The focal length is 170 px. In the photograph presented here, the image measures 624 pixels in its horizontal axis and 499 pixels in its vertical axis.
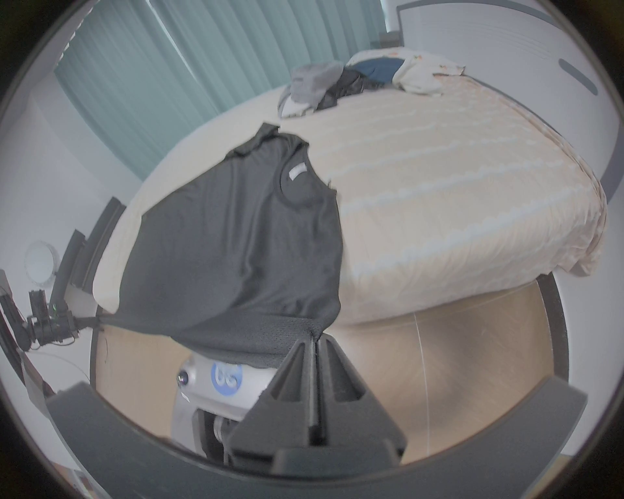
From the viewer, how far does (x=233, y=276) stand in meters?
0.204

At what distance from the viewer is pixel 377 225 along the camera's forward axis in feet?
0.603

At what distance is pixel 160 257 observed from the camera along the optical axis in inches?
10.67

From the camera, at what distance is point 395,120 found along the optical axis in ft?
0.930

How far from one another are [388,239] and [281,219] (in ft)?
0.469

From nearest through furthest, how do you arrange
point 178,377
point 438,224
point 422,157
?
point 438,224 < point 422,157 < point 178,377

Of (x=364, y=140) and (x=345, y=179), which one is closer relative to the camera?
(x=345, y=179)

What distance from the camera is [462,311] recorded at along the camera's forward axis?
414 mm

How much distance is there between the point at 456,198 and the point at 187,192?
0.569 m

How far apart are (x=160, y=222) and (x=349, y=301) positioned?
47.8 cm

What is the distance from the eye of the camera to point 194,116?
1204mm

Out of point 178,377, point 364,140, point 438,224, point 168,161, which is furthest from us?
point 168,161

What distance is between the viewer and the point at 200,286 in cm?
21.8

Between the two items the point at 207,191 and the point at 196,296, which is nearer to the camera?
the point at 196,296

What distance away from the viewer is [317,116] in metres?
0.381

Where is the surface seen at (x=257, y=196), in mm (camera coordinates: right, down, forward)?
(-91, -91, 269)

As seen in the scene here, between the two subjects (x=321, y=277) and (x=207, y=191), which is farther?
(x=207, y=191)

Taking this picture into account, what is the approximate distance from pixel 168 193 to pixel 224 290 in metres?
0.507

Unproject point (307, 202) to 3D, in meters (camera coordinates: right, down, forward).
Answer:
(-0.005, -0.064, 0.226)

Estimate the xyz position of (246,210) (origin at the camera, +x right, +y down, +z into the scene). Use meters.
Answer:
(-0.107, -0.066, 0.264)

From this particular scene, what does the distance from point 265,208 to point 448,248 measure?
24.7 cm

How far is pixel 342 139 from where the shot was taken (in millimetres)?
289

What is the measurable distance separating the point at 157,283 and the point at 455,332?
2.550 ft
